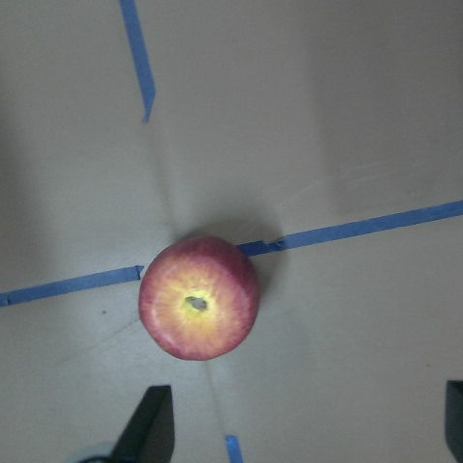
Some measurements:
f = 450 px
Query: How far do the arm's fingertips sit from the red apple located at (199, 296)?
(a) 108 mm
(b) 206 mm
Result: (a)
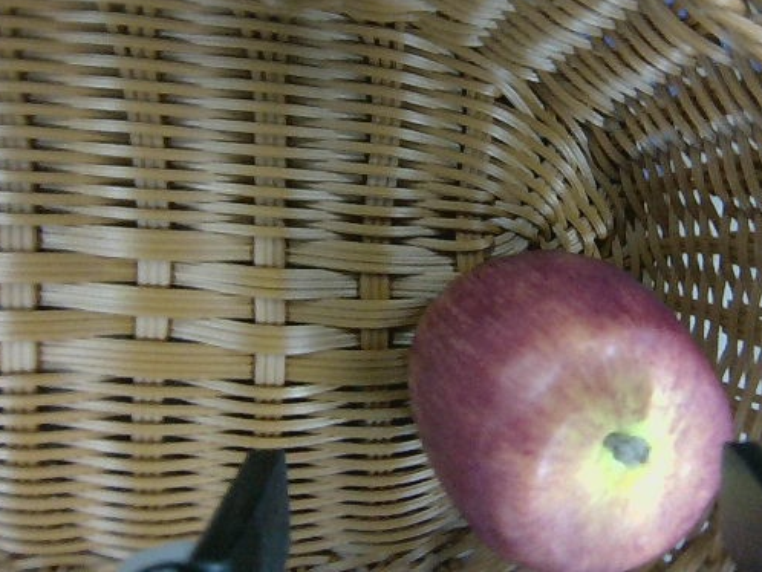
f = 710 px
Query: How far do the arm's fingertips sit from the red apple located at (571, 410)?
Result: 21 mm
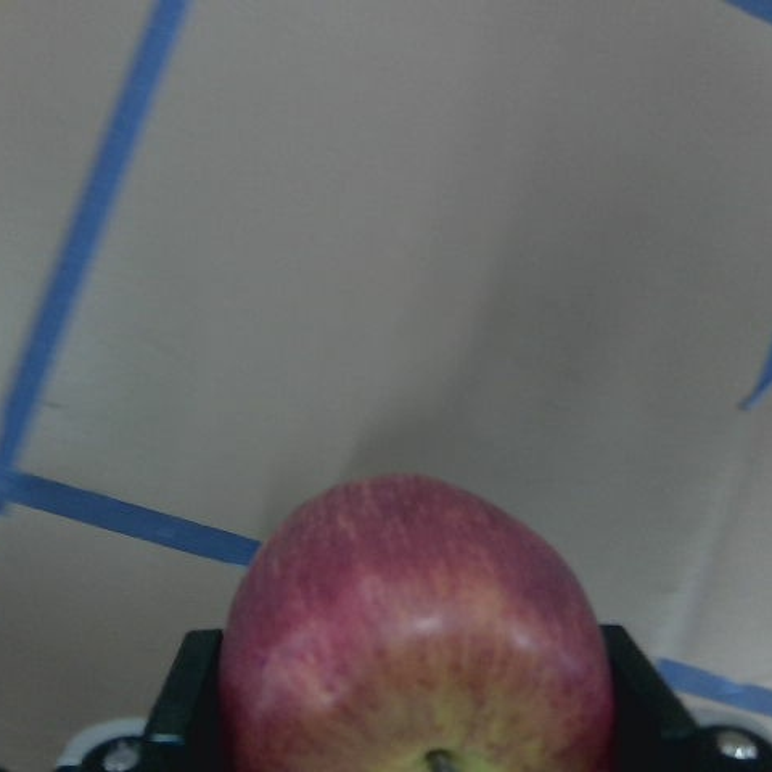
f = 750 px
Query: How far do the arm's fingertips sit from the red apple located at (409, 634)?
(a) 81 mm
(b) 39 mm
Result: (b)
